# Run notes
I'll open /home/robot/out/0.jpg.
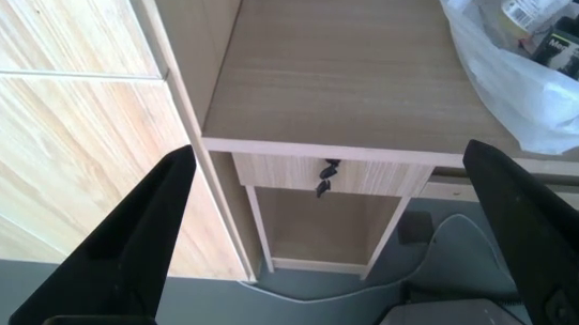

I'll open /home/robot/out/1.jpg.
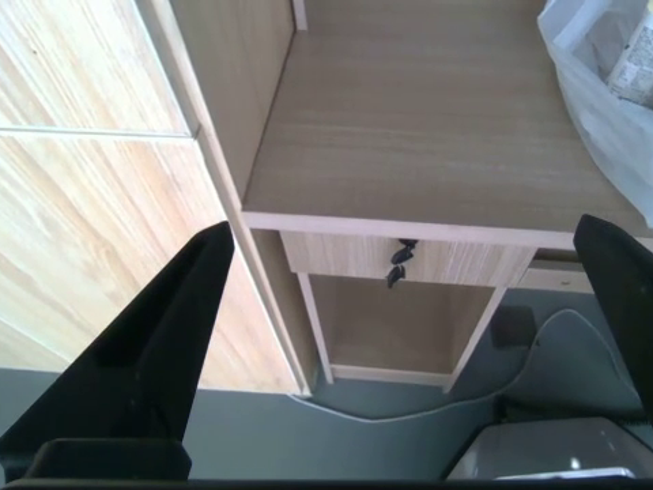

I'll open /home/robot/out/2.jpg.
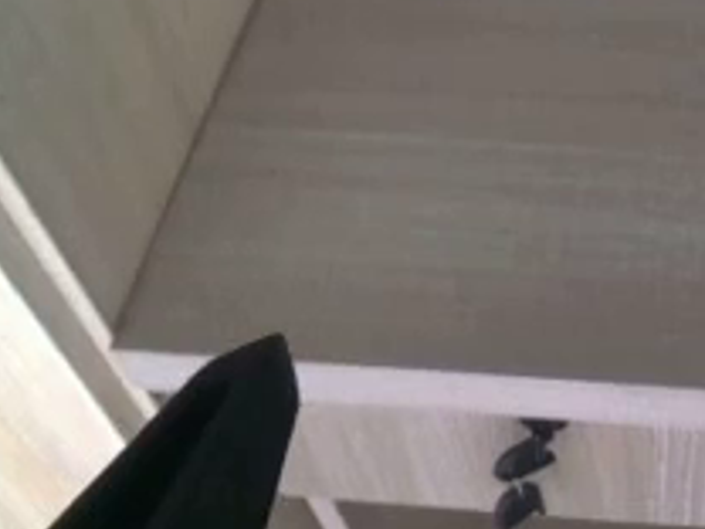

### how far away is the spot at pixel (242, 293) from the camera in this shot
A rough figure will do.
0.50 m

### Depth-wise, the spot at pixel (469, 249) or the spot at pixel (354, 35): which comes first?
The spot at pixel (469, 249)

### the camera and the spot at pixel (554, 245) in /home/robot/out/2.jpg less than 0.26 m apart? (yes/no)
No

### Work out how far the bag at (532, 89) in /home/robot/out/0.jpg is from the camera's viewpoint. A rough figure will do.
0.39 m

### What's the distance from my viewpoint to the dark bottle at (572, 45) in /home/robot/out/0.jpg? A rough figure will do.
0.43 m

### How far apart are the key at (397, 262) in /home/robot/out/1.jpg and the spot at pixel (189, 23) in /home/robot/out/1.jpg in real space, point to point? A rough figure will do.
0.29 m

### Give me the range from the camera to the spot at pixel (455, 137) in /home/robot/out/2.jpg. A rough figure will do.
0.54 m

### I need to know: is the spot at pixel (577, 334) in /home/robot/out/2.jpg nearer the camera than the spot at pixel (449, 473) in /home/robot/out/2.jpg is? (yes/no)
Yes

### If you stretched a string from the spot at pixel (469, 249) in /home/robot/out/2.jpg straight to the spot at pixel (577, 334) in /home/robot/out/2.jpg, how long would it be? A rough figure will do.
0.07 m

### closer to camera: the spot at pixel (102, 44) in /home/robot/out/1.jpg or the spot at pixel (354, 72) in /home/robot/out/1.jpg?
The spot at pixel (102, 44) in /home/robot/out/1.jpg

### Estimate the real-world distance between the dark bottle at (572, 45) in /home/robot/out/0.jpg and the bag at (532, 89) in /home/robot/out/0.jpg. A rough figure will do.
0.10 m

